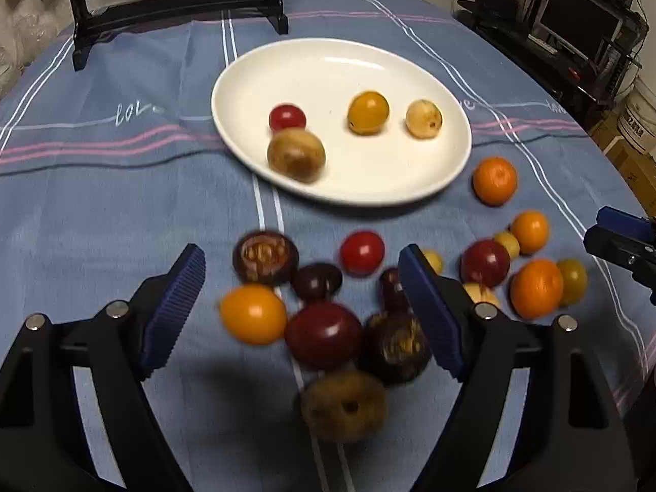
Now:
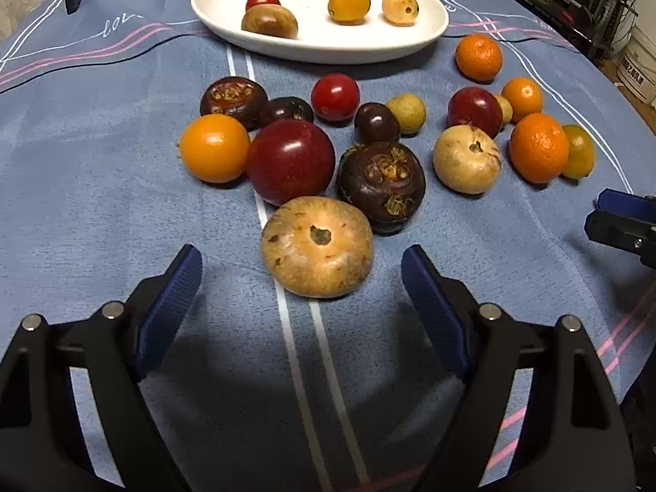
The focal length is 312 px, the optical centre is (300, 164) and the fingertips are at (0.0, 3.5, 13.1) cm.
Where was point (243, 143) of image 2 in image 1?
[281, 316]
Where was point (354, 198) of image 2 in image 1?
[375, 366]
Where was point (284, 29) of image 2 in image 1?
[313, 166]
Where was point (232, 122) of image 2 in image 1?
[269, 295]
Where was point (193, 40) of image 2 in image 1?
[216, 161]
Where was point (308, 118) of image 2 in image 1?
[338, 280]
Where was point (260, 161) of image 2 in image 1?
[298, 338]
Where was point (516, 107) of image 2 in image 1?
[523, 242]
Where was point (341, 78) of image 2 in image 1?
[369, 238]
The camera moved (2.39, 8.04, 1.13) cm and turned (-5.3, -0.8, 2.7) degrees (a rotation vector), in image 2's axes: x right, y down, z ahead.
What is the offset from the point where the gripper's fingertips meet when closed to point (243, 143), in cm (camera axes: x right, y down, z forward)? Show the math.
Match in image 1: (281, 316)
Lens distortion: too large to triangulate
Depth by eye: about 15.2 cm
Right of the camera = (x - centre x) * depth / focal length = (243 - 300) * 15.2 / 312 = -2.8 cm
Down from the camera = (y - centre y) * depth / focal length = (143 - 164) * 15.2 / 312 = -1.0 cm
Offset = (right, down, depth) - fingertips = (-2.8, -1.0, 15.2) - (0.0, 3.5, 13.1) = (-2.8, -4.5, 2.1) cm
If I closed now, would that point be between the fingertips? no
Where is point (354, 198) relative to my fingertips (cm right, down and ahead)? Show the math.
Match in image 1: (375, 366)
Lens distortion: too large to triangulate
Depth by eye: about 13.9 cm
Right of the camera = (x - centre x) * depth / focal length = (354 - 300) * 13.9 / 312 = 2.4 cm
Down from the camera = (y - centre y) * depth / focal length = (198 - 164) * 13.9 / 312 = 1.5 cm
Offset = (right, down, depth) - fingertips = (2.4, 1.5, 13.9) - (0.0, 3.5, 13.1) = (2.4, -2.0, 0.8) cm
If I closed now, would that point be between the fingertips? maybe
